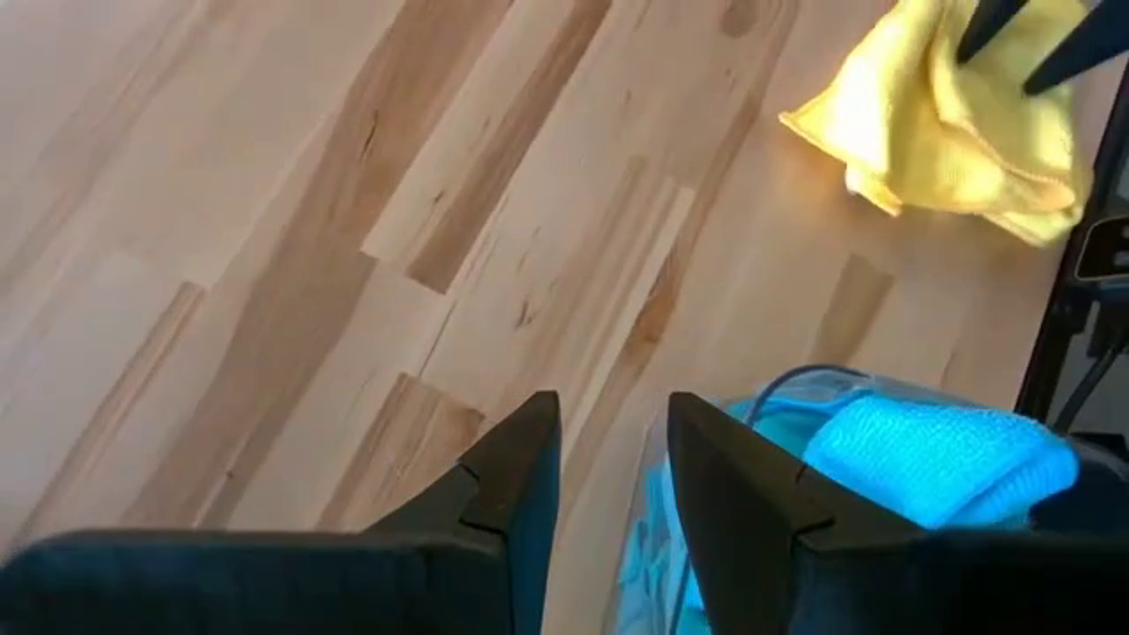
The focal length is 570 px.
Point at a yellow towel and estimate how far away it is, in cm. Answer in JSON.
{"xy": [949, 143], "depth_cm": 30.5}
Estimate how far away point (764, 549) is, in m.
0.07
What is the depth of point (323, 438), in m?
0.25
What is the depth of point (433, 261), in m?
0.27
